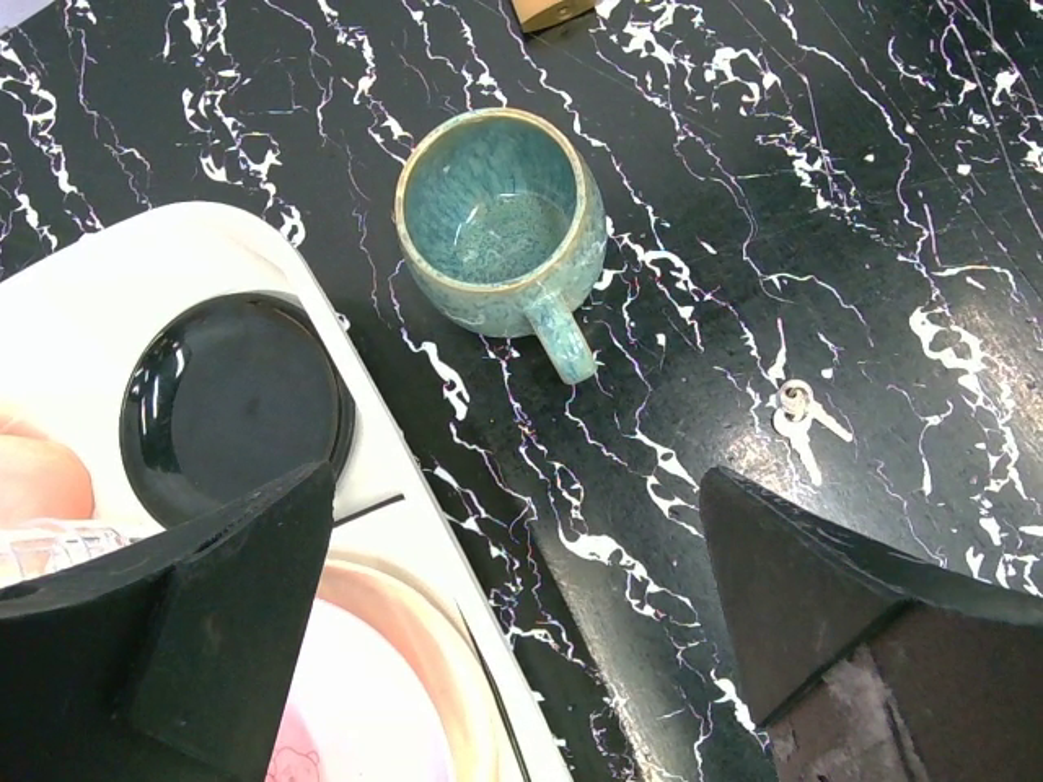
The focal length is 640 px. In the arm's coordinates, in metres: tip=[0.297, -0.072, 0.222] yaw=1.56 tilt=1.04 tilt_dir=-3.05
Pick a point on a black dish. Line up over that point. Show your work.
Black dish: at (237, 399)
Where the gripper would land: (581, 495)
Gap right in the picture ≈ -0.205 m
Gap up in the picture ≈ 0.054 m
Picture right, in the arm's axes = (cos(yaw), sin(yaw)) = (cos(1.56), sin(1.56)) = (0.011, 1.000)
Picture up, in the arm's axes = (-sin(yaw), cos(yaw)) = (-1.000, 0.011)
Move = gap right · picture right + gap up · picture up = -0.205 · (0.011, 1.000) + 0.054 · (-1.000, 0.011) = (-0.056, -0.204) m
New position = tip + move = (0.297, -0.072) + (-0.056, -0.204) = (0.241, -0.276) m
Length of the move = √((-0.056)² + (-0.204)²) = 0.212 m
Lined up already (within 0.02 m)? 0.212 ≥ 0.02, so no
